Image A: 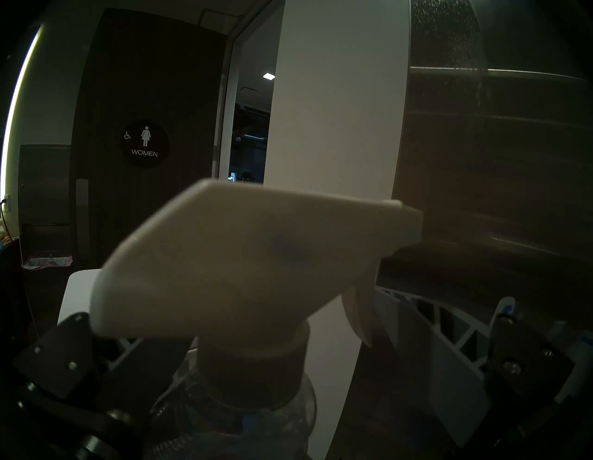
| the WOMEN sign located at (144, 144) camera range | 131 centimeters |
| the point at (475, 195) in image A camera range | 11 centimeters |
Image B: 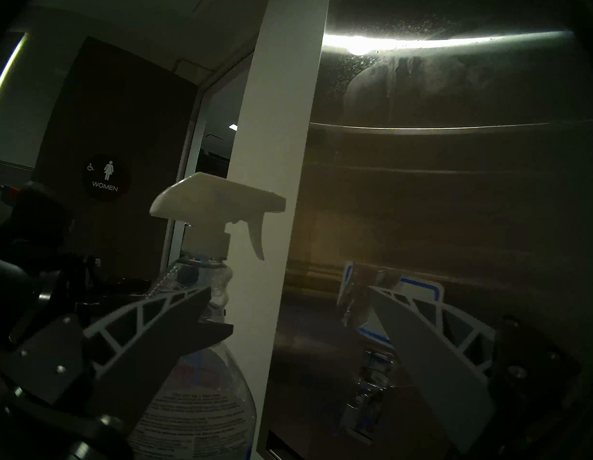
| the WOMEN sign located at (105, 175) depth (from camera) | 131 centimeters |
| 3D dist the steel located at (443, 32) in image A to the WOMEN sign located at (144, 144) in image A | 163 centimeters |
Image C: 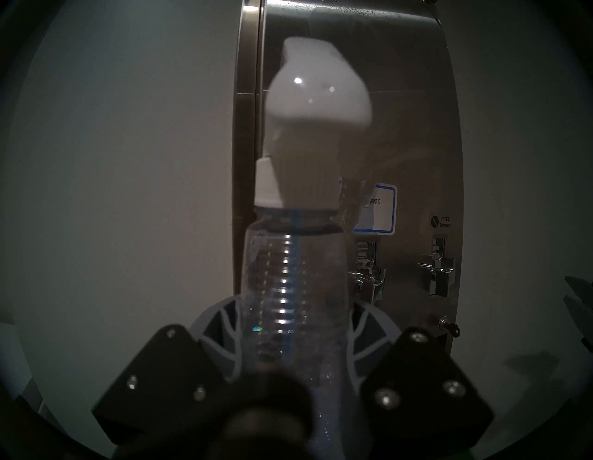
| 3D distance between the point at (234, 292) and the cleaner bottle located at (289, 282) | 19 centimeters |
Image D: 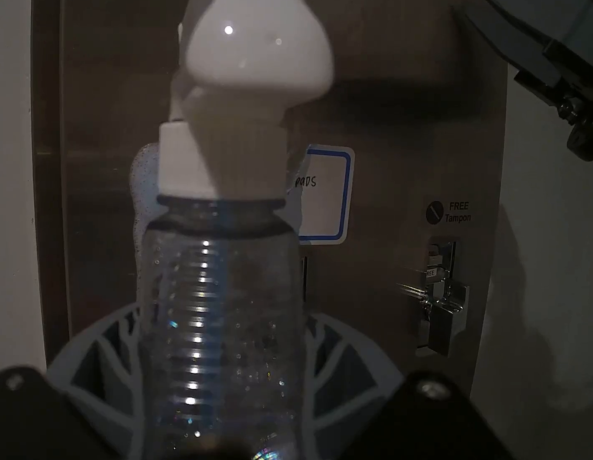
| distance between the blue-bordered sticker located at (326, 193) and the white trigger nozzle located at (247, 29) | 17 centimeters |
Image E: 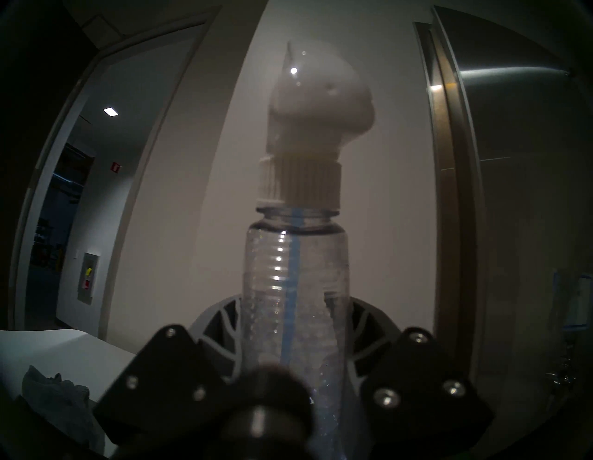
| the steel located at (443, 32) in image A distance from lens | 11 centimeters |
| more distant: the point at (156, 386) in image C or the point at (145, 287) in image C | the point at (145, 287) in image C |
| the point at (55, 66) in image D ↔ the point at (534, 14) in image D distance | 21 centimeters |
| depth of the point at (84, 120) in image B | 116 centimeters |
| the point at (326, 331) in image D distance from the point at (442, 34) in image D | 24 centimeters |
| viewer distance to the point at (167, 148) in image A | 141 centimeters |
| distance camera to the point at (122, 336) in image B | 6 centimeters |
